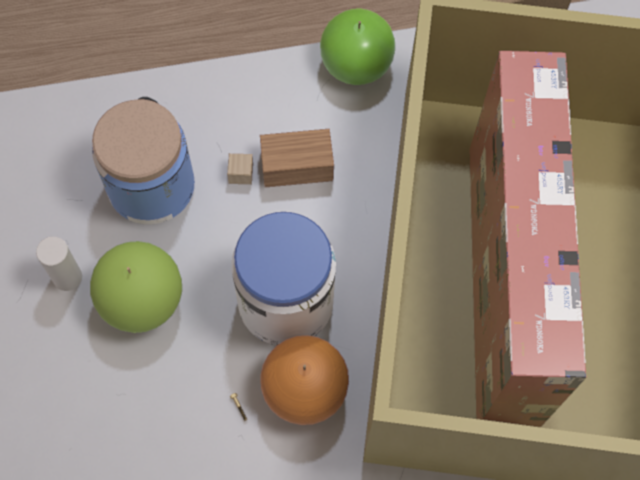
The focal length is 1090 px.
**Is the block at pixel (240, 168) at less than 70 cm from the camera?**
no

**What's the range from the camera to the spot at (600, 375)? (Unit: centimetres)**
Along the camera's viewing axis, the spot at (600, 375) is 100.0 cm out.

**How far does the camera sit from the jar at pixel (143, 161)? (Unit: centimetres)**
The camera's distance to the jar at pixel (143, 161) comes out to 96.3 cm.

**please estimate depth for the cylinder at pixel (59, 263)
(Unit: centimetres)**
The distance from the camera to the cylinder at pixel (59, 263) is 96.6 cm.

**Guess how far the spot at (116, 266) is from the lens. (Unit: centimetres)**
Relative to the camera, the spot at (116, 266) sits at a depth of 95.9 cm.

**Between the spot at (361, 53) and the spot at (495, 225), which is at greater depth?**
Given the spot at (361, 53) and the spot at (495, 225), the farther one from the lens is the spot at (361, 53).

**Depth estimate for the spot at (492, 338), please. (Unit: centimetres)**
Along the camera's viewing axis, the spot at (492, 338) is 90.5 cm out.

